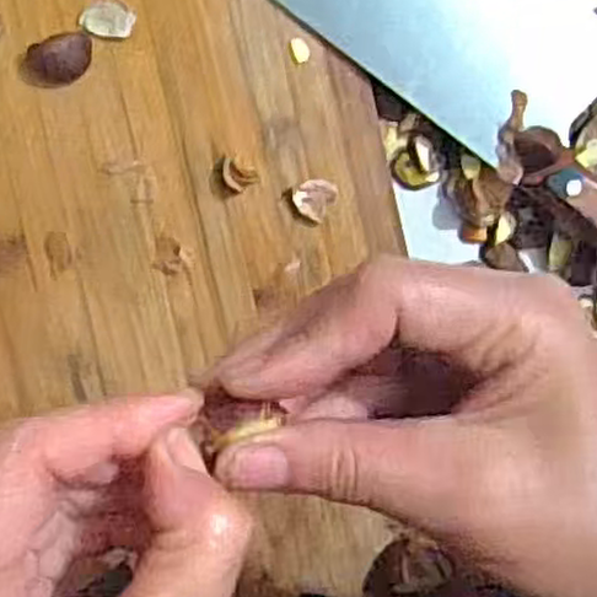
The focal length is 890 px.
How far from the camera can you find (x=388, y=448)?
0.221 meters

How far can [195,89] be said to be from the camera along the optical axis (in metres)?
0.403

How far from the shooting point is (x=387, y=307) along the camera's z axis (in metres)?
0.215

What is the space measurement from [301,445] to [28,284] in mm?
230

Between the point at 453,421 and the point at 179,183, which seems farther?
the point at 179,183

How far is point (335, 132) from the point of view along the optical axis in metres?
0.411

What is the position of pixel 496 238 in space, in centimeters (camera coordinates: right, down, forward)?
(9.8, -2.9, 43.4)

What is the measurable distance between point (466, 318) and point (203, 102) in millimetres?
228

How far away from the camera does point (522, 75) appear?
0.408m

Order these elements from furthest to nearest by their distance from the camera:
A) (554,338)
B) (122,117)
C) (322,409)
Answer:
(122,117), (322,409), (554,338)

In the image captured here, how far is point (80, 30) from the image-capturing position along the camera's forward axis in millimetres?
395

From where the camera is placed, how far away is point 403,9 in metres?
0.403

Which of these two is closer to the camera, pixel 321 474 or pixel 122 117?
pixel 321 474

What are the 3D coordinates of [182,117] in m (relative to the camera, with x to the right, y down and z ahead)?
(-0.053, -0.083, 0.404)

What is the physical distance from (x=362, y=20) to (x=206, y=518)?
0.882 ft

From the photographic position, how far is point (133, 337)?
0.414 metres

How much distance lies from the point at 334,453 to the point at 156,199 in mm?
218

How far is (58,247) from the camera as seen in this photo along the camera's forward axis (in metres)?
0.410

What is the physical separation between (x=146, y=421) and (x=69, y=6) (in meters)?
0.249

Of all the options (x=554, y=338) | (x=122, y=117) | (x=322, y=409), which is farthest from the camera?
(x=122, y=117)

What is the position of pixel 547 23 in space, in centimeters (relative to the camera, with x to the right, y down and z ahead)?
(11.8, -13.0, 40.9)

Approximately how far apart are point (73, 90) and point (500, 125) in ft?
0.647

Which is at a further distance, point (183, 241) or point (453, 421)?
point (183, 241)
